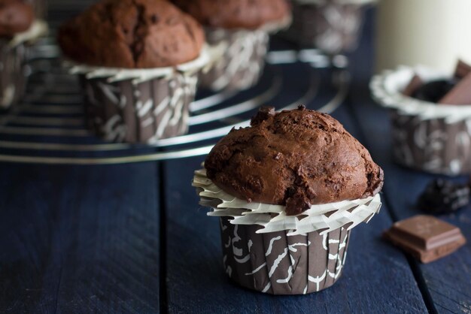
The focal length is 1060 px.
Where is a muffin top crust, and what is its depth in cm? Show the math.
Pixel: (293, 161)
Edge pixels: (208, 155), (381, 169)
Size in pixels = sqrt((381 - 208)^2 + (169 - 155)^2) = 174 px
Actual size ≈ 7.0 cm
Depth = focal length * actual size / size in pixels = 1060 * 7.0 / 174 = 42.6 cm
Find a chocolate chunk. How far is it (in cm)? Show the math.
Pixel: (426, 237)
Edge pixels: (384, 233), (465, 242)
Size in pixels = sqrt((465 - 384)^2 + (242 - 233)^2) = 81 px
Actual size ≈ 3.8 cm
Depth = focal length * actual size / size in pixels = 1060 * 3.8 / 81 = 49.7 cm
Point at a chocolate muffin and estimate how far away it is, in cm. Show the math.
Pixel: (289, 199)
Edge pixels: (265, 292), (310, 110)
Size in pixels = sqrt((310 - 265)^2 + (292 - 110)^2) = 187 px
Actual size ≈ 7.6 cm
Depth = focal length * actual size / size in pixels = 1060 * 7.6 / 187 = 43.1 cm
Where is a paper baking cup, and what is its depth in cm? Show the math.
Pixel: (283, 240)
Edge pixels: (221, 232), (346, 249)
Size in pixels = sqrt((346 - 221)^2 + (249 - 232)^2) = 126 px
Actual size ≈ 5.1 cm
Depth = focal length * actual size / size in pixels = 1060 * 5.1 / 126 = 42.9 cm
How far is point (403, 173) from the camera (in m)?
0.58
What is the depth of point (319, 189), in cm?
41.6
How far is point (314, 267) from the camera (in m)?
0.44
